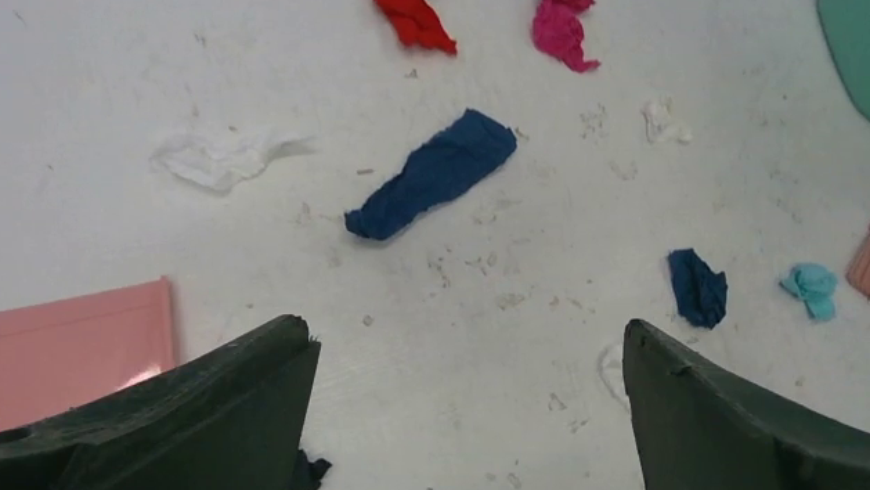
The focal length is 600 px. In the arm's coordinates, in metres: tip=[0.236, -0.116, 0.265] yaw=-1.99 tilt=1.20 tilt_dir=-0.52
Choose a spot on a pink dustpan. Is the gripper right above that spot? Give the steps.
Pink dustpan: pixel (13, 364)
Where the gripper would land: (378, 402)
Gap right in the image ≈ -0.216 m
Gap up in the image ≈ 0.015 m
Image right, in the arm's axes = (cos(yaw), sin(yaw)) = (cos(-1.99), sin(-1.99)) = (-0.407, -0.913)
Image up, in the arm's axes = (-sin(yaw), cos(yaw)) = (0.913, -0.407)
Move = gap right · image right + gap up · image up = -0.216 · (-0.407, -0.913) + 0.015 · (0.913, -0.407) = (0.102, 0.191) m
Goal = tip + move = (0.236, -0.116) + (0.102, 0.191) = (0.338, 0.075) m
Distance to move = √(0.102² + 0.191²) = 0.217 m
Lined up (within 0.02 m)? 0.217 ≥ 0.02, so no
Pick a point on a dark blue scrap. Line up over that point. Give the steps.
Dark blue scrap: pixel (469, 148)
Where the gripper would land: (378, 402)
Gap right in the image ≈ 0.055 m
Gap up in the image ≈ 0.184 m
Image right, in the arm's axes = (cos(yaw), sin(yaw)) = (cos(-1.99), sin(-1.99)) = (-0.407, -0.913)
Image up, in the arm's axes = (-sin(yaw), cos(yaw)) = (0.913, -0.407)
Move = gap right · image right + gap up · image up = 0.055 · (-0.407, -0.913) + 0.184 · (0.913, -0.407) = (0.146, -0.125) m
Goal = tip + move = (0.236, -0.116) + (0.146, -0.125) = (0.382, -0.241) m
Distance to move = √(0.146² + (-0.125)²) = 0.192 m
Lined up before moving (within 0.02 m)? 0.192 ≥ 0.02, so no
